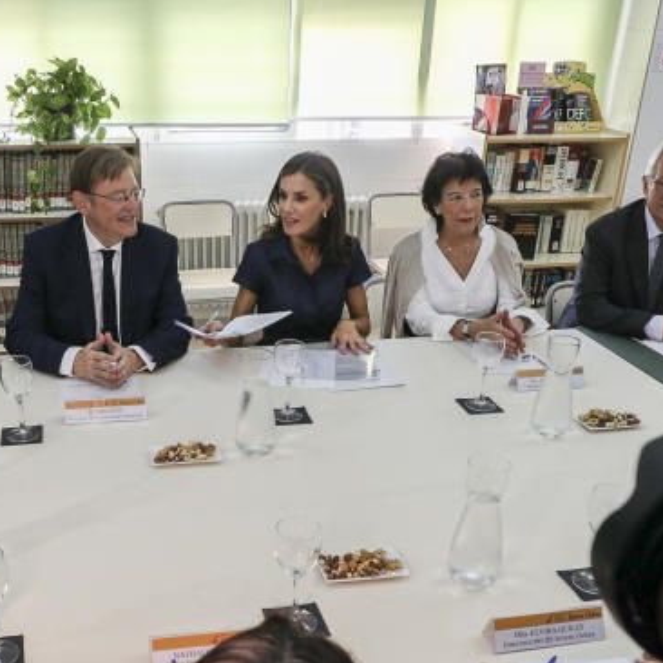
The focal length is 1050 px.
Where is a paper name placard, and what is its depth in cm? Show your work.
Position in the image: (547, 629)
Edge pixels: (490, 636), (605, 622)
Apparent span = sqrt((605 - 490)^2 + (636 - 622)^2) = 116 px
Physical span ≈ 18.5 cm
Distance = focal length * physical span / apparent span = 1050 * 18.5 / 116 = 167.5 cm
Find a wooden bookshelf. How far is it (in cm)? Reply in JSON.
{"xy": [11, 218], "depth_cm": 458.8}
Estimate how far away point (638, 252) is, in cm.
334.2
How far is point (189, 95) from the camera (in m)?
4.908
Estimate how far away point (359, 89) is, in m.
5.037
